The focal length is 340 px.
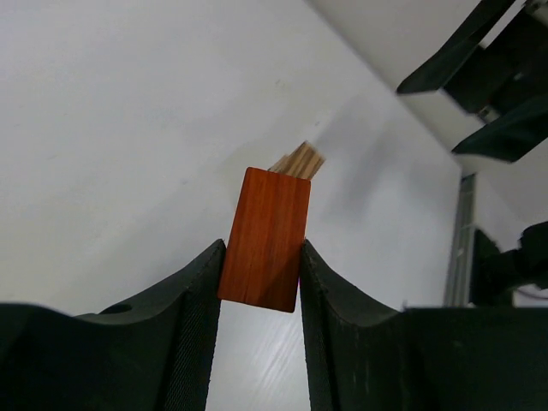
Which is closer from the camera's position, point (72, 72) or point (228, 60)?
point (72, 72)

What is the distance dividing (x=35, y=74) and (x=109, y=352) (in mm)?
379

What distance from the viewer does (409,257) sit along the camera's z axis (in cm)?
51.3

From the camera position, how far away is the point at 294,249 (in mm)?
136

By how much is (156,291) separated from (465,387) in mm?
78

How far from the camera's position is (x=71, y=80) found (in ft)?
1.129

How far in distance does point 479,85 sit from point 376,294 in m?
0.267

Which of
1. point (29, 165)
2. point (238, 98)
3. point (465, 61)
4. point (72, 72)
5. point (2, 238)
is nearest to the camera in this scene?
point (2, 238)

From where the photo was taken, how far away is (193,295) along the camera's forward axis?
0.091 metres

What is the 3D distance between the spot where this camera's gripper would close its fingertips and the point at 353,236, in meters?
0.338

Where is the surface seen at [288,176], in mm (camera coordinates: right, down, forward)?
(6, -14, 149)

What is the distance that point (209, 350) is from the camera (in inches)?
4.49

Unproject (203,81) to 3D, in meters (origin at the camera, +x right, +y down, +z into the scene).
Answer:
(-0.094, -0.169, 0.447)

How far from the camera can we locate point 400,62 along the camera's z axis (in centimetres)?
71.0

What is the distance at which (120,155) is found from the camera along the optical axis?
33.5 cm

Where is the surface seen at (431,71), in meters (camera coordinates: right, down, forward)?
(0.139, -0.121, 0.295)

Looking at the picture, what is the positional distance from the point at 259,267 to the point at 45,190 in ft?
0.808

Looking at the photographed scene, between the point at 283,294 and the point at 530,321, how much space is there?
100 mm

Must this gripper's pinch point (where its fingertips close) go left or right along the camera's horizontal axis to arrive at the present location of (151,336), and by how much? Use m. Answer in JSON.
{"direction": "left", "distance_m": 0.016}

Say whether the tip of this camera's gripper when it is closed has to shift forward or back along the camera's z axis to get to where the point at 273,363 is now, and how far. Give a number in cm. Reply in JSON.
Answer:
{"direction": "forward", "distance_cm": 17.3}

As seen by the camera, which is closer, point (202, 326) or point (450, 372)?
point (450, 372)

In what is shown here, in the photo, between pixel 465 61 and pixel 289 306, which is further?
pixel 465 61

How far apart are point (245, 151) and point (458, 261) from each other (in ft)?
1.415

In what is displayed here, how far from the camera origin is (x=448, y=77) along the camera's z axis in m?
0.315

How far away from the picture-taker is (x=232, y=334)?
0.314 meters

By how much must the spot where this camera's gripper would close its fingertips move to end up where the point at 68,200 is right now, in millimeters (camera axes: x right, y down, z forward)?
(-173, -23, 140)

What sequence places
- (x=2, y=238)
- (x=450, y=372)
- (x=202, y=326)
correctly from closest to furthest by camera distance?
(x=450, y=372) → (x=202, y=326) → (x=2, y=238)
